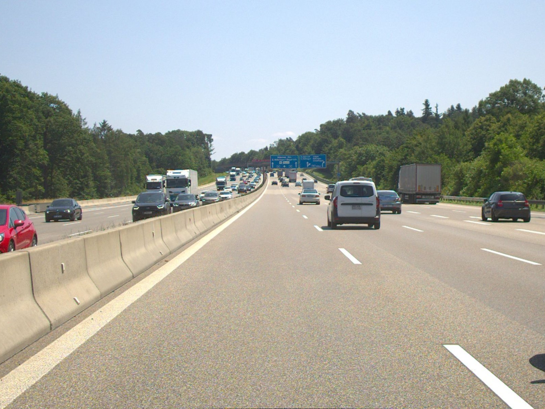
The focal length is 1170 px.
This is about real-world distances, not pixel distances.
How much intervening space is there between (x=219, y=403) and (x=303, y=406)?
1.95ft

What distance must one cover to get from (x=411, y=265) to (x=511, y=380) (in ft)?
43.6

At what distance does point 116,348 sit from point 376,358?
241 centimetres

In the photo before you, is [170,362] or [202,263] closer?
[170,362]

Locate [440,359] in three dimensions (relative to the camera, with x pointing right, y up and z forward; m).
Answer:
(1.49, -1.36, 10.30)

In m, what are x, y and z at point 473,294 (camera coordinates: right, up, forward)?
(2.85, -1.28, 16.52)

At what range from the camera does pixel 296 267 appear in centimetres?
2145

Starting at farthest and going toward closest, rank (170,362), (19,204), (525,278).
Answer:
(19,204) → (525,278) → (170,362)

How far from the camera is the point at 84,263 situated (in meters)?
14.6

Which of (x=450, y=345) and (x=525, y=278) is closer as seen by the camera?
(x=450, y=345)

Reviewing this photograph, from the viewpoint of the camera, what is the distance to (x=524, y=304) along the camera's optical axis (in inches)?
598

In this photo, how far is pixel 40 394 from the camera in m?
8.45

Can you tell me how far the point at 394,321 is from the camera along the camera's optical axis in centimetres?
1318

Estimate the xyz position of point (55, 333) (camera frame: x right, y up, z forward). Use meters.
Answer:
(-2.18, -1.28, 11.71)

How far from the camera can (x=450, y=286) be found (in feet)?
58.3

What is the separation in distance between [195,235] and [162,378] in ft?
71.3

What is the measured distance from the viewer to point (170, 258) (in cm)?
2359

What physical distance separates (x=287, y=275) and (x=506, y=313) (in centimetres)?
609

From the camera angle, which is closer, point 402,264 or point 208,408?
point 208,408

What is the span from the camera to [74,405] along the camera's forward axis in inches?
318

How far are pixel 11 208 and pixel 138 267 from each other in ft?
37.8

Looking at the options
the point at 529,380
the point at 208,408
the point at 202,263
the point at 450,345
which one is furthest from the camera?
the point at 202,263

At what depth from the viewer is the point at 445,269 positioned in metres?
21.3
